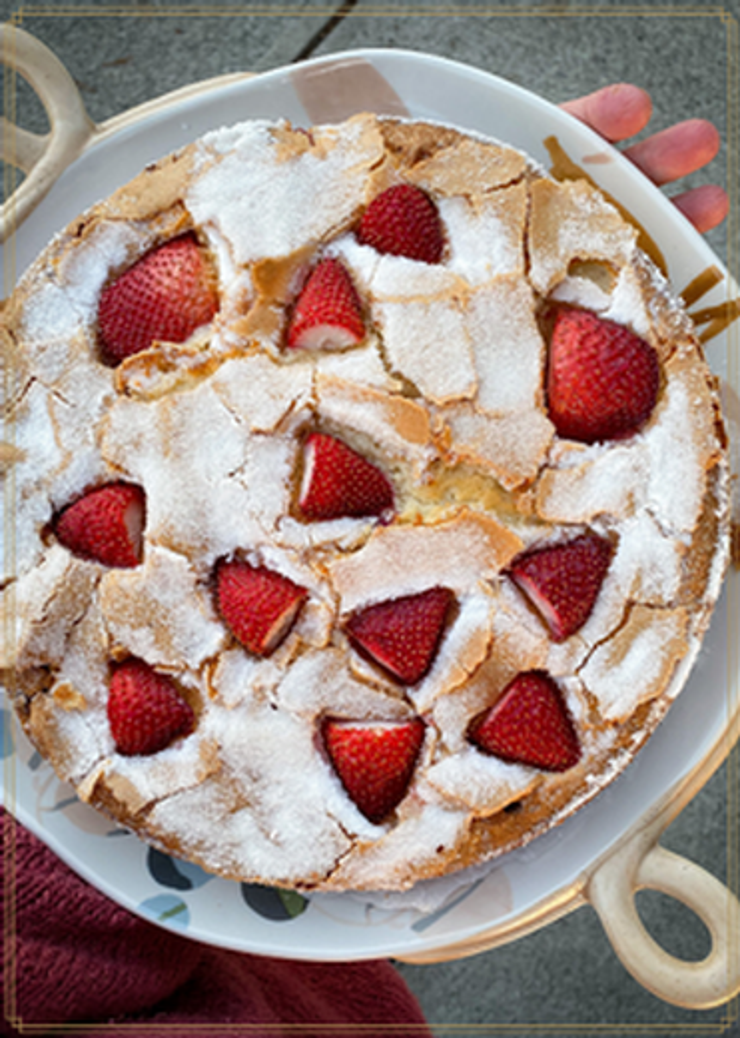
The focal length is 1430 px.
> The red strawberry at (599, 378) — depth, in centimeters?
I'd say 42.7 centimeters.
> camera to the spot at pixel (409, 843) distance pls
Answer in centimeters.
That's 43.7 centimeters.
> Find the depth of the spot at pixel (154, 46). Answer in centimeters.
58.5 centimeters or so.
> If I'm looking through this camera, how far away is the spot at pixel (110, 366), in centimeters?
Roughly 45.2 centimeters from the viewpoint.
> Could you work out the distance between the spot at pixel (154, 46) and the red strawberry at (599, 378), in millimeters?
They're about 269 millimeters apart.
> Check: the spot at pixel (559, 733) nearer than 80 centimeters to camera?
yes
